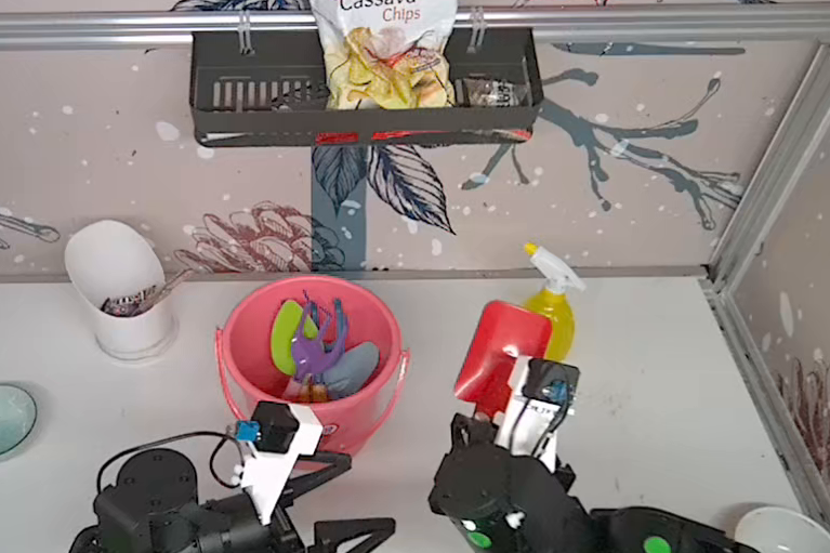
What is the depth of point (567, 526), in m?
0.50
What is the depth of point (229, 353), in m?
0.91
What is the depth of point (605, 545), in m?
0.51
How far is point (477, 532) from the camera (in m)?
0.48
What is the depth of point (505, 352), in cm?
66.1
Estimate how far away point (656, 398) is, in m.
1.09
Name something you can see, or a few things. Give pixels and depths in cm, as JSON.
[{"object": "green toy shovel yellow handle", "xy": [281, 333], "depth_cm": 99.8}, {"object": "purple toy rake pink handle", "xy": [319, 340], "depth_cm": 98.3}]
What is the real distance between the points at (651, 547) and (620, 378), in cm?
67.6
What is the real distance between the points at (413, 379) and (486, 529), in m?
0.44
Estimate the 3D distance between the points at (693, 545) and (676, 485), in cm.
56.5
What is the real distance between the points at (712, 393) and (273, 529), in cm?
76.7
